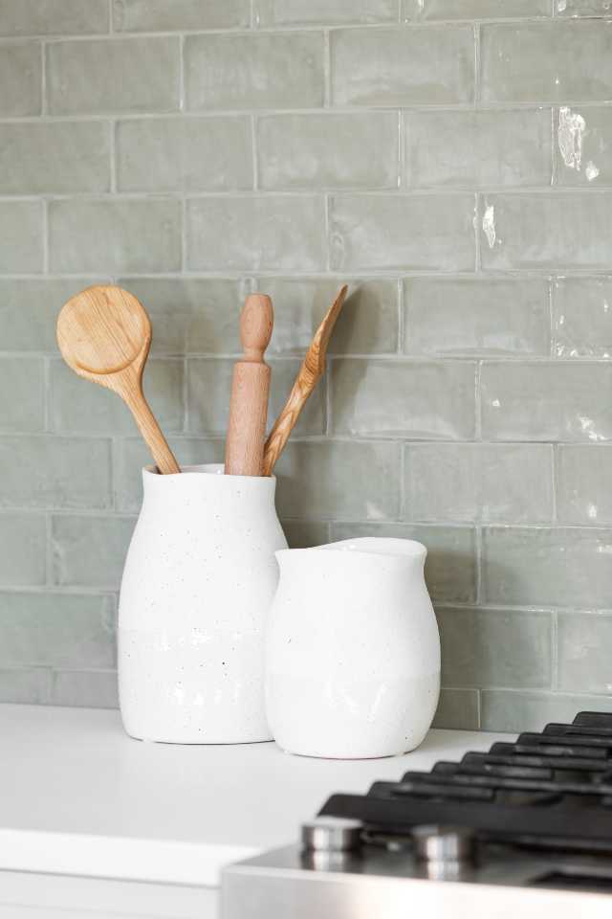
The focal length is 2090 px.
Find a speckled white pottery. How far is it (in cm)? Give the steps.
Pixel: (197, 607)
Endpoints: (185, 743), (212, 465)
Apparent span = √((212 - 185)² + (743 - 465)²) = 279 px
Actual span ≈ 26.6 cm
Distance from the camera = focal length · actual span / apparent span = 2090 · 26.6 / 279 = 199.3 cm
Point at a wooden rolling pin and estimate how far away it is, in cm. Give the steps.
Pixel: (249, 392)
Endpoints: (241, 474), (258, 294)
Apparent span = √((258 - 241)² + (474 - 294)²) = 181 px
Actual span ≈ 17.6 cm
Distance from the camera = focal length · actual span / apparent span = 2090 · 17.6 / 181 = 203.2 cm
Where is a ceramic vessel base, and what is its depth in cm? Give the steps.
Pixel: (352, 716)
Endpoints: (268, 716), (434, 712)
Apparent span = √((434 - 268)² + (716 - 712)²) = 166 px
Actual span ≈ 15.4 cm
Distance from the camera = focal length · actual span / apparent span = 2090 · 15.4 / 166 = 193.9 cm
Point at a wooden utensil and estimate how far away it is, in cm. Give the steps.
Pixel: (303, 384)
Endpoints: (263, 474), (345, 284)
Apparent span = √((345 - 263)² + (474 - 284)²) = 207 px
Actual span ≈ 20.4 cm
Distance from the camera = focal length · actual span / apparent span = 2090 · 20.4 / 207 = 206.0 cm
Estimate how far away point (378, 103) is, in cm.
212.1
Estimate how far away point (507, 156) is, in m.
2.089
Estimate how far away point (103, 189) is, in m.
2.203
